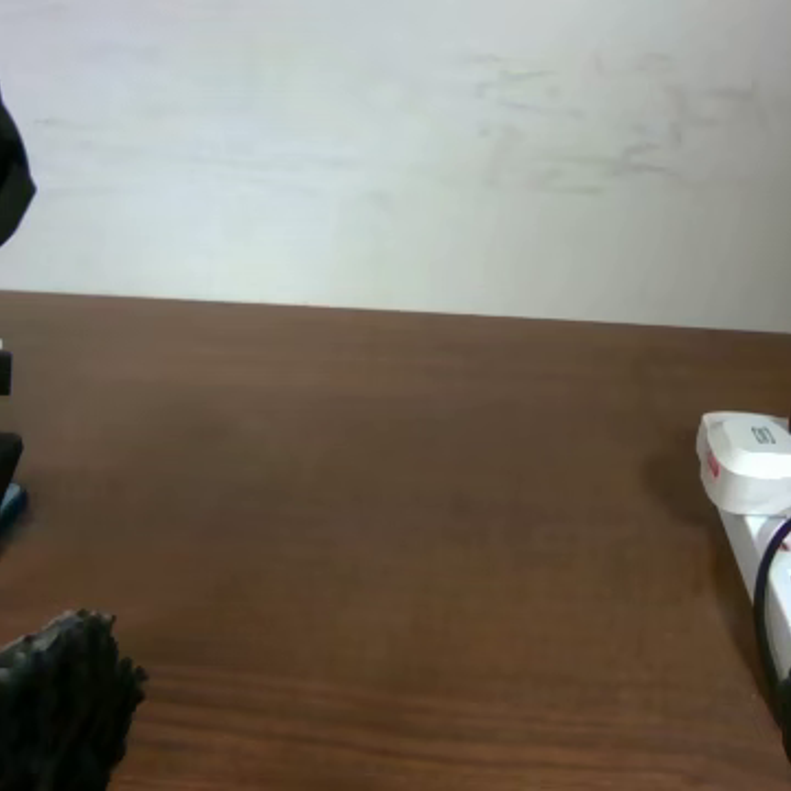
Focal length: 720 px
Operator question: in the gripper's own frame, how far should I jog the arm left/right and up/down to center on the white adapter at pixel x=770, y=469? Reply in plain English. Aligning the claw with the white adapter at pixel x=770, y=469 in the gripper frame takes 147 mm right and 105 mm down.
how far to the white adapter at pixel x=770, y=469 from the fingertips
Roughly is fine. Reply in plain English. Straight-line range from the fingertips to the white adapter at pixel x=770, y=469: 290 mm.
